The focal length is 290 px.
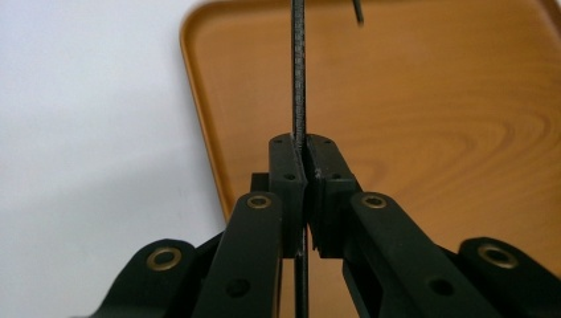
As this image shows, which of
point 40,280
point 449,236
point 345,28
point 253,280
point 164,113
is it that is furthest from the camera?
point 345,28

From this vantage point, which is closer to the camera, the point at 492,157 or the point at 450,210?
the point at 450,210

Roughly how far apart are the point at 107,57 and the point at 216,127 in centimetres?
7.8

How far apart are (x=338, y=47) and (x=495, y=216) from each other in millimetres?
176

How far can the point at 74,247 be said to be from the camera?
0.143 meters

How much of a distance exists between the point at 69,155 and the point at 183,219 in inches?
2.72

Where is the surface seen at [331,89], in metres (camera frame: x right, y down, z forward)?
(0.037, -0.049, 0.204)

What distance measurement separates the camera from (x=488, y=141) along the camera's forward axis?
0.233 metres

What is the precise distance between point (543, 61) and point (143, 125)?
14.37 inches

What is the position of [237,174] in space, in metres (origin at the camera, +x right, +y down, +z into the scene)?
(-0.025, 0.009, 0.173)

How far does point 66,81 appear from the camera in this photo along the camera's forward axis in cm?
16.1

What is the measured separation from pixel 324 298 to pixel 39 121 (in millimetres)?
187

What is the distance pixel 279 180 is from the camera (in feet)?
0.250

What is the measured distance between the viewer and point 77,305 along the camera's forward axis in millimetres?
139

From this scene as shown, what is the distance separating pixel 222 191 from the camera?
0.164m

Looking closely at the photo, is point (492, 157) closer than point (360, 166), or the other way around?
point (360, 166)

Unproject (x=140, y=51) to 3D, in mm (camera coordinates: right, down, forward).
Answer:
(-88, -69, 182)

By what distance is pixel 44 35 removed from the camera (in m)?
0.164

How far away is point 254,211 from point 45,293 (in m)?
0.137

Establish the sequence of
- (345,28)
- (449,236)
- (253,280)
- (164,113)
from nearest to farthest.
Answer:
(253,280) < (164,113) < (449,236) < (345,28)

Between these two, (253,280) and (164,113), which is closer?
(253,280)

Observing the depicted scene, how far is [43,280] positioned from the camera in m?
0.136

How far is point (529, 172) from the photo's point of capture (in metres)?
0.237
